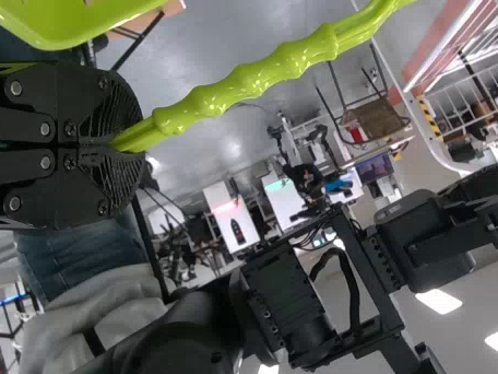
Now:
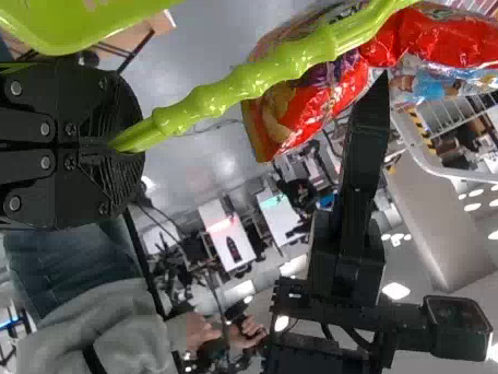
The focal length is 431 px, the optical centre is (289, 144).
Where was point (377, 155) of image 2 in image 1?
moved
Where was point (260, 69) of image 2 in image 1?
moved
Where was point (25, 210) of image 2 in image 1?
on the gripper
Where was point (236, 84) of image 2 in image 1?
moved
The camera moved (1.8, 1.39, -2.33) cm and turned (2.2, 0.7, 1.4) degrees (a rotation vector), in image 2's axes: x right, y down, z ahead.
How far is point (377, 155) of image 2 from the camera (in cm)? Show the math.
Match in image 1: it moved, so can't triangulate
Depth by eye ≈ 28.8 cm
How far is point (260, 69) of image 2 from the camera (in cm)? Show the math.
Match in image 1: it moved, so can't triangulate
Depth by eye ≈ 16.9 cm
